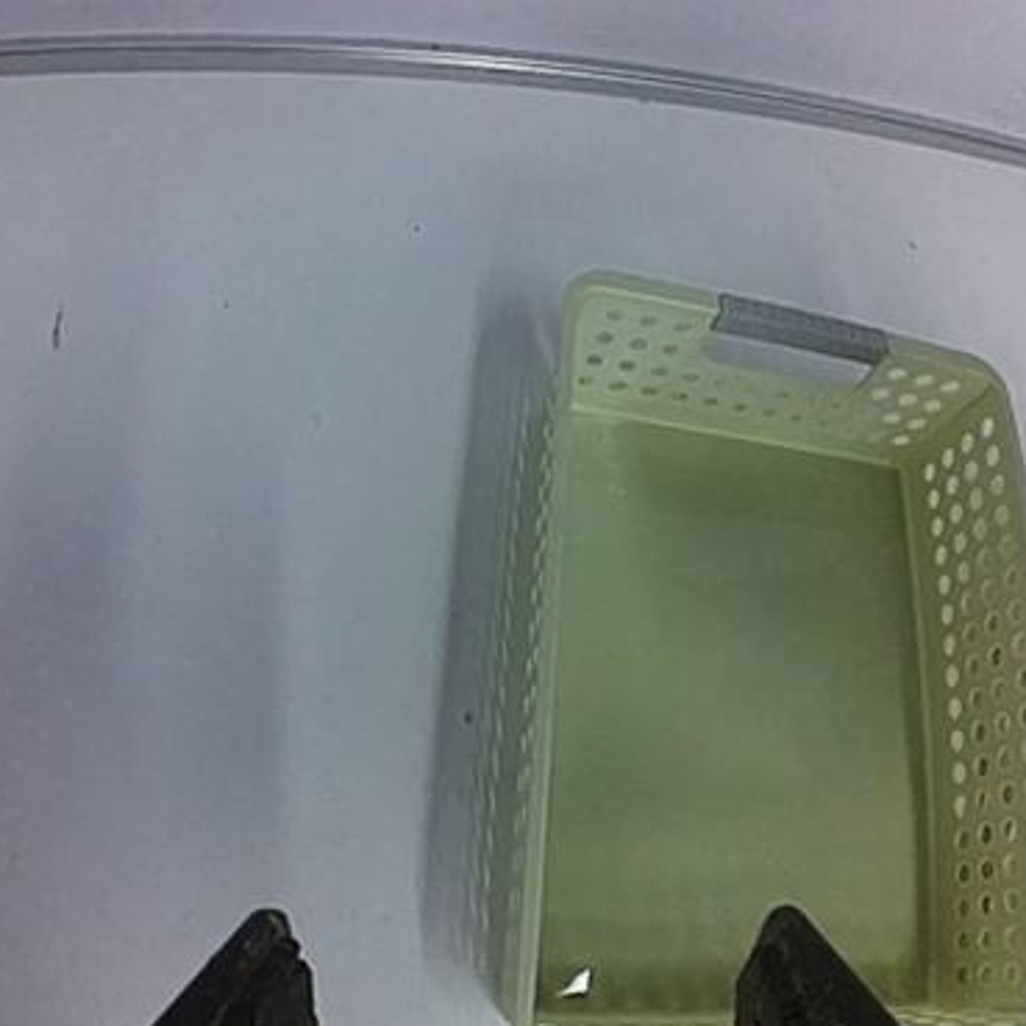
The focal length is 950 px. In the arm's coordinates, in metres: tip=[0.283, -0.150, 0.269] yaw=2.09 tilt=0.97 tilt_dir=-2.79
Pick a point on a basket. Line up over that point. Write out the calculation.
Basket: pixel (774, 693)
Where the gripper would land: (368, 953)
Gap right in the picture ≈ 0.166 m
Gap up in the picture ≈ 0.110 m
Picture right, in the arm's axes = (cos(yaw), sin(yaw)) = (cos(2.09), sin(2.09)) = (-0.496, 0.868)
Picture up, in the arm's axes = (-sin(yaw), cos(yaw)) = (-0.868, -0.496)
Move = gap right · picture right + gap up · picture up = 0.166 · (-0.496, 0.868) + 0.110 · (-0.868, -0.496) = (-0.178, 0.090) m
Goal = tip + move = (0.283, -0.150) + (-0.178, 0.090) = (0.105, -0.060) m
Distance to move = √((-0.178)² + 0.090²) = 0.199 m
Lined up already (within 0.02 m)? 0.199 ≥ 0.02, so no
